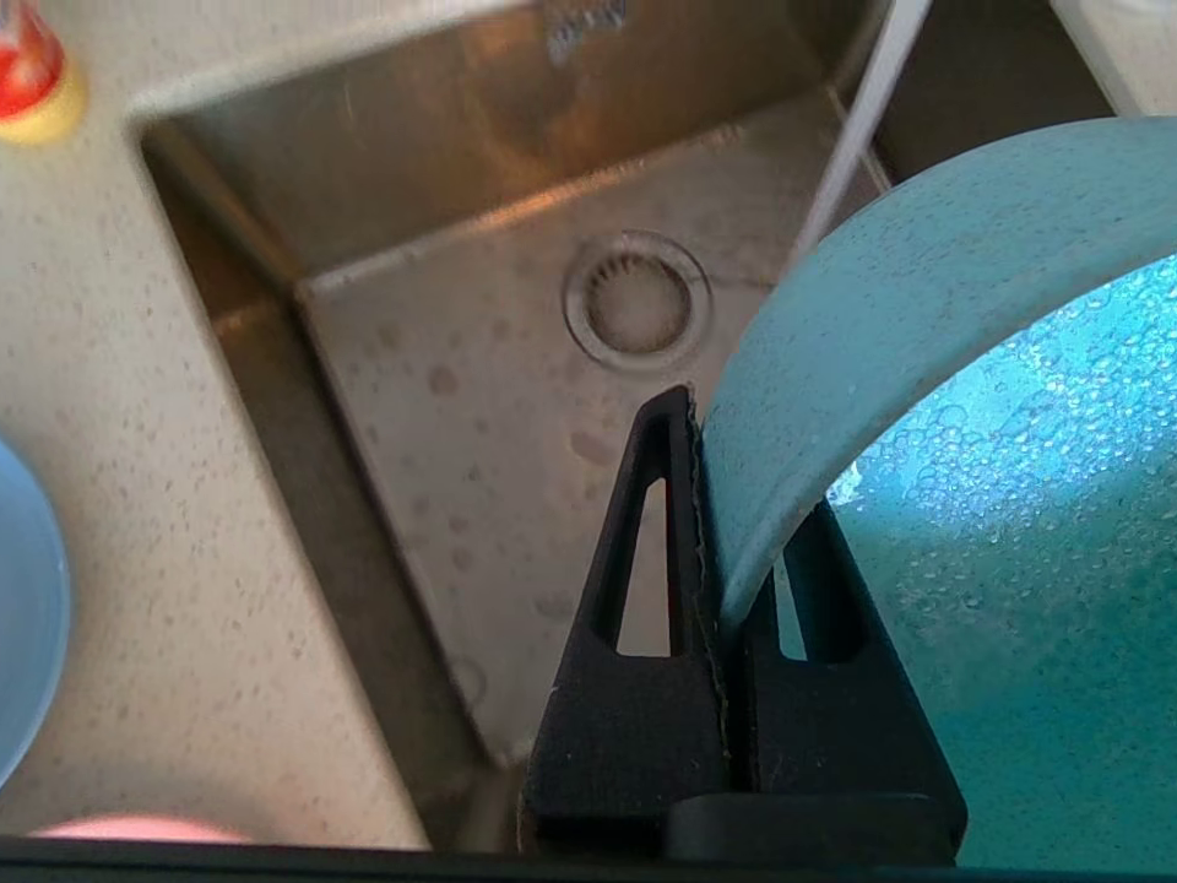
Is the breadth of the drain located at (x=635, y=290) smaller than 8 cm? No
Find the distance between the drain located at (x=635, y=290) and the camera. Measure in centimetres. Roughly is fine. 62 cm
